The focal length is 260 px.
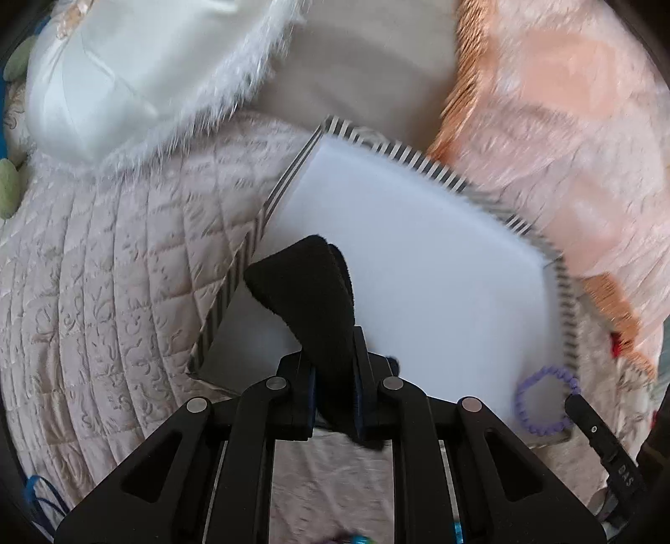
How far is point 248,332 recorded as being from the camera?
5.59 inches

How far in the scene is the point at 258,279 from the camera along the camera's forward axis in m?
0.106

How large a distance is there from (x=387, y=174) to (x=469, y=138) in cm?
8.9

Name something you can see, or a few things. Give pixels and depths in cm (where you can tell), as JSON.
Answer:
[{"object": "quilted bedspread", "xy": [104, 272]}, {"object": "tray", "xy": [418, 268], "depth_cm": 19.3}, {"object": "white round cushion", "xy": [126, 70]}, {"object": "bracelet", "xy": [543, 397]}, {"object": "peach fringed throw", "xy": [565, 125]}]

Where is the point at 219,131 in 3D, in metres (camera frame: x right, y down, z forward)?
(-0.115, -0.146, 0.218)

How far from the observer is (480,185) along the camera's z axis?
0.719ft

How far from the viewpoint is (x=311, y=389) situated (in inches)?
3.16

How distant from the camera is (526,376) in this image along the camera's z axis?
0.595ft

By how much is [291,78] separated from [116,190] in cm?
21.5

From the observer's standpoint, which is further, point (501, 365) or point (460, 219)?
point (460, 219)

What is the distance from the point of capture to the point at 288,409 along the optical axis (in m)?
0.071

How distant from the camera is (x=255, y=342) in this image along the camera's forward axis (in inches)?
5.58

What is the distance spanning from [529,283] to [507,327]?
8.0cm

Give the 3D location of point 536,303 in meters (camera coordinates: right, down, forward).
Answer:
(0.231, 0.033, 0.223)

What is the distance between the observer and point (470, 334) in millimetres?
182

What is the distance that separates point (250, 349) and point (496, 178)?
0.853ft

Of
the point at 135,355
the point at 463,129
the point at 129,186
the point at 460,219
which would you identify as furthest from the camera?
the point at 460,219

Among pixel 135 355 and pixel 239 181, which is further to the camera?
pixel 239 181
